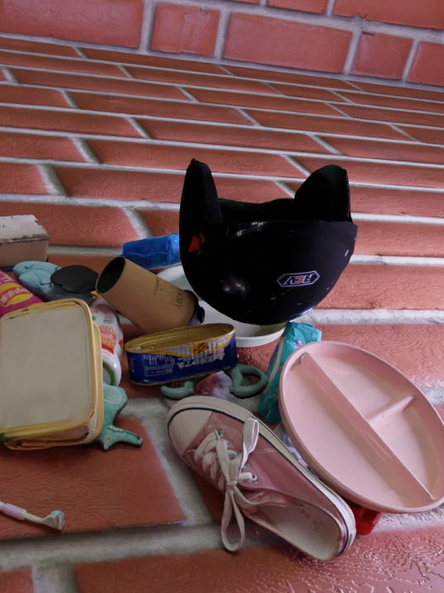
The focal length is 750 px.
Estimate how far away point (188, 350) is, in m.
0.959
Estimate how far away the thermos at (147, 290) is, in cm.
103.8
